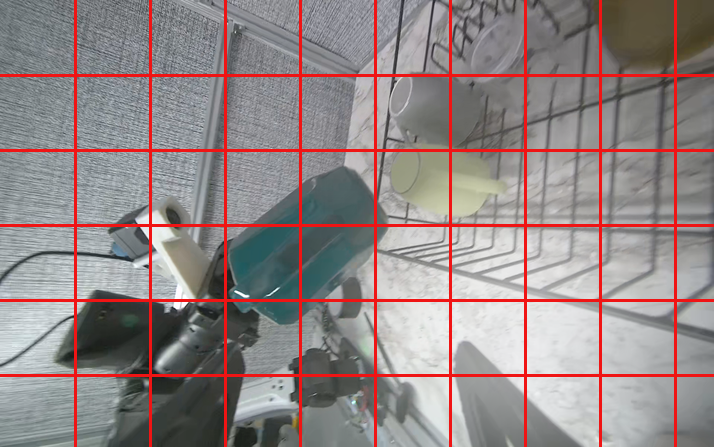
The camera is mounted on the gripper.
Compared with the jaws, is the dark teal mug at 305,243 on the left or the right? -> Confirmed: left.
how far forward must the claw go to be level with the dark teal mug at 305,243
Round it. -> About 7 cm along the axis.
